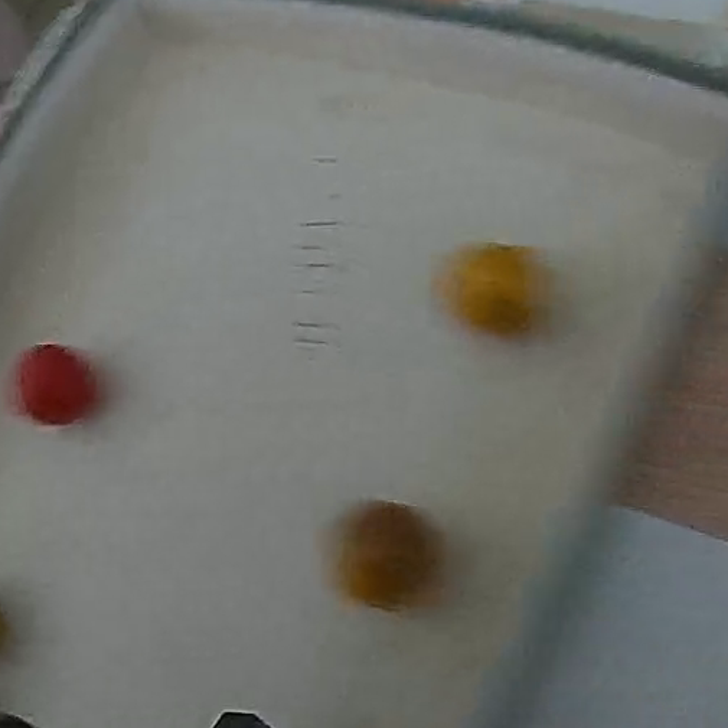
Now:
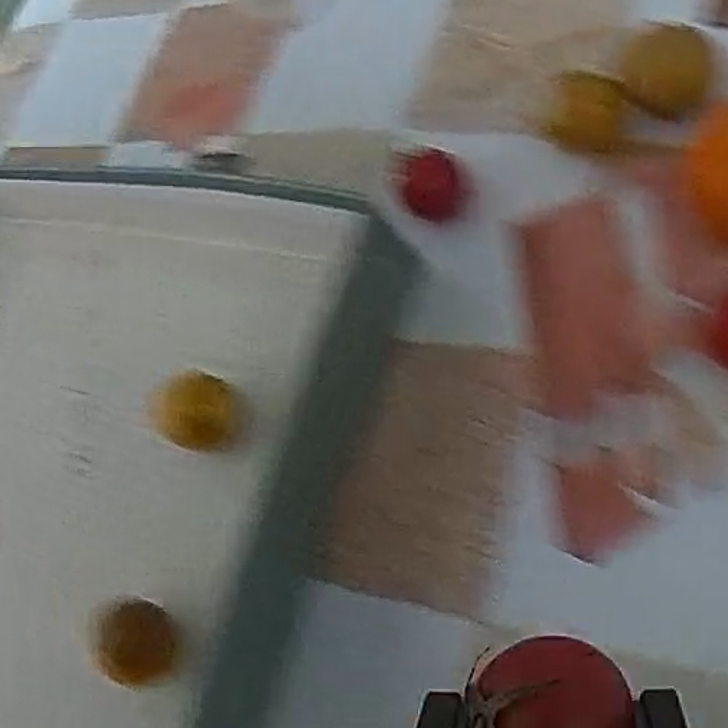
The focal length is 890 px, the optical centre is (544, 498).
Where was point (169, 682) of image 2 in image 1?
[436, 612]
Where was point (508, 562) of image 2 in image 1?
out of view
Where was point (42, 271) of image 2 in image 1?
[253, 110]
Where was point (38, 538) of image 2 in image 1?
[235, 417]
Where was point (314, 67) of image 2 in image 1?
out of view
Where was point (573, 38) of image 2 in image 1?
out of view
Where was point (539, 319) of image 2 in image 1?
out of view
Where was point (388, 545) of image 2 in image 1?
[720, 477]
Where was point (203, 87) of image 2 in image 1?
out of view
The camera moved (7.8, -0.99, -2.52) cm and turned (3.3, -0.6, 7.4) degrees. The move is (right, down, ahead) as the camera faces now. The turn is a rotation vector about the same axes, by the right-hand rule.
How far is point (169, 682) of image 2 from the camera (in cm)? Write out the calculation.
Same point in image 1: (436, 612)
Lens distortion: too large to triangulate
Estimated depth ≈ 21.7 cm
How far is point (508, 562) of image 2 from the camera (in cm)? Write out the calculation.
Same point in image 1: out of view, so can't triangulate
Estimated depth ≈ 20.6 cm
